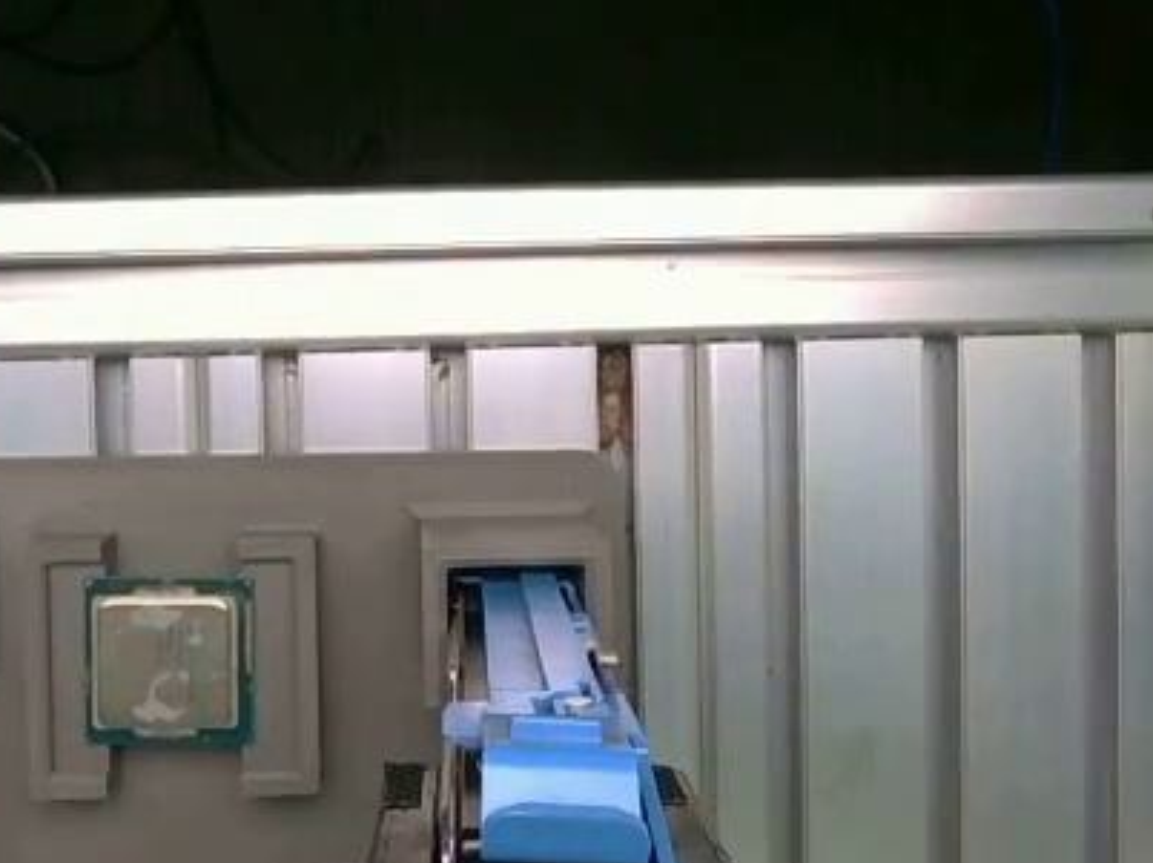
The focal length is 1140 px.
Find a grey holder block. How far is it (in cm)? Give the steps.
Location: (276, 560)
Opposite edges: (278, 531), (282, 795)
Apparent span = sqrt((282 - 278)^2 + (795 - 531)^2) = 264 px
True span: about 5.9 cm
Depth = focal length * true span / apparent span = 1140 * 5.9 / 264 = 25.5 cm
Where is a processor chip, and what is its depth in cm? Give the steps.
Location: (167, 643)
Opposite edges: (169, 583), (169, 744)
Apparent span = 744 - 583 = 161 px
True span: about 3.6 cm
Depth = focal length * true span / apparent span = 1140 * 3.6 / 161 = 25.5 cm
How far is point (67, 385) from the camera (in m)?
0.266
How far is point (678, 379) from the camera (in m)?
0.271
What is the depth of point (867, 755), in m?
0.275
